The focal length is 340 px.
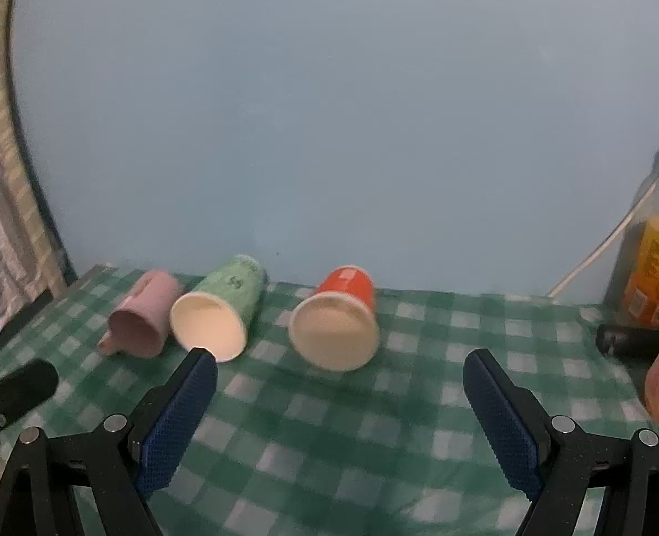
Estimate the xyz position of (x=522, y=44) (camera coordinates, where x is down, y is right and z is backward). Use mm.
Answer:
(-232, 199, -256)

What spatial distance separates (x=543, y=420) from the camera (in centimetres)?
6.8

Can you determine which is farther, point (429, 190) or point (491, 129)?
point (429, 190)

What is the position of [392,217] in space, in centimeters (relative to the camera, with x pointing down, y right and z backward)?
(-6.0, 7.6, -40.2)

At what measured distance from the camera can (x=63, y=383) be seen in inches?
12.19

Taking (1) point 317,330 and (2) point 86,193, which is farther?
(2) point 86,193

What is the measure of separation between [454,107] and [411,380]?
28.8cm

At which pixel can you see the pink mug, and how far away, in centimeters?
[142, 319], 35.0 centimeters

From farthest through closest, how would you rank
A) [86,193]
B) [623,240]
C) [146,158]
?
[86,193], [146,158], [623,240]

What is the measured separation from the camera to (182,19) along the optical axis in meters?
0.32

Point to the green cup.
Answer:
(220, 307)

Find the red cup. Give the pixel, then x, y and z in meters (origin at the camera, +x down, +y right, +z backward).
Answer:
(338, 319), at (0.048, 0.008, -0.318)

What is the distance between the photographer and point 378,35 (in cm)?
29.3

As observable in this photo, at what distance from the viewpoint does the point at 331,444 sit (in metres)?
0.26

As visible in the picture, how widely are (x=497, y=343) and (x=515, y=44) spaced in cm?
33.2

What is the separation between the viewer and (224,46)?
33.1cm

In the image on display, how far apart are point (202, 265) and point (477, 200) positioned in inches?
16.05

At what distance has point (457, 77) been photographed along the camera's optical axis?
0.976ft

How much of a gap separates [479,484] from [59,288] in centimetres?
78.3

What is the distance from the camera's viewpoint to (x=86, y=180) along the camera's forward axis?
486mm
